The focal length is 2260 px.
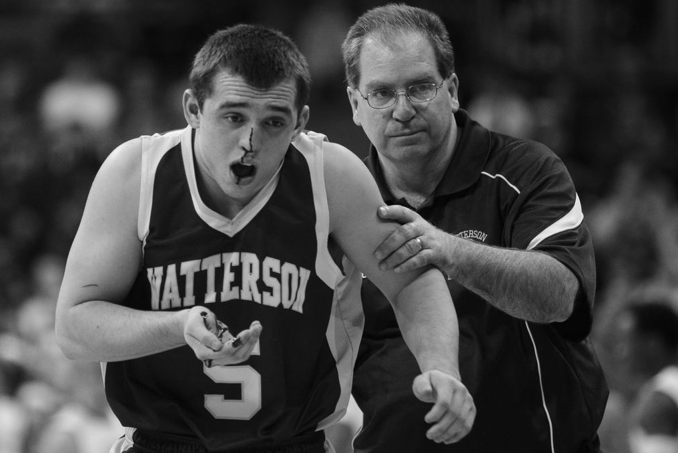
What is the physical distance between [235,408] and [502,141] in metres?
2.38

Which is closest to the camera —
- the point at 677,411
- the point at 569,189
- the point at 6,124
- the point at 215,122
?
the point at 215,122

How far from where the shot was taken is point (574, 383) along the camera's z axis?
8.67 metres

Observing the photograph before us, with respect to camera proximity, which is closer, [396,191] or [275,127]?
[275,127]

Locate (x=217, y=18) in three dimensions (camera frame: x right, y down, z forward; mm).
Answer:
(-1390, -2386, 25894)

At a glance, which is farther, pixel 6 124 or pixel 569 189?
pixel 6 124

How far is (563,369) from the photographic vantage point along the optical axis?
8.67 meters

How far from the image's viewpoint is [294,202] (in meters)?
7.65

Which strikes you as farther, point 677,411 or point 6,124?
point 6,124

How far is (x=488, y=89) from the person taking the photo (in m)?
22.6

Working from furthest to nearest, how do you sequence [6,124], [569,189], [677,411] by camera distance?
1. [6,124]
2. [677,411]
3. [569,189]

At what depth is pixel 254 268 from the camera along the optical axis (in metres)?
7.48

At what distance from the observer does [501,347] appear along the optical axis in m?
8.66

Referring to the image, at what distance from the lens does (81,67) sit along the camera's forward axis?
82.3 feet

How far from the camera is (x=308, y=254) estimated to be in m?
7.64

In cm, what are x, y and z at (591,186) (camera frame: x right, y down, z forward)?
(235, -38, 2103)

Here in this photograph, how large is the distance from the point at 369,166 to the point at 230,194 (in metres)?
2.25

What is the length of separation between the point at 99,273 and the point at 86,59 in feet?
60.2

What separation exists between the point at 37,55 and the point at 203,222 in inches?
779

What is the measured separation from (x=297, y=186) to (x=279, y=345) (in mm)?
564

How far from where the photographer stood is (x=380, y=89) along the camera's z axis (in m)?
9.23

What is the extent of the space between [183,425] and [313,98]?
17.0m

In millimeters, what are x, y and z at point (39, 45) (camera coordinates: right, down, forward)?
(-3625, -2190, 27271)
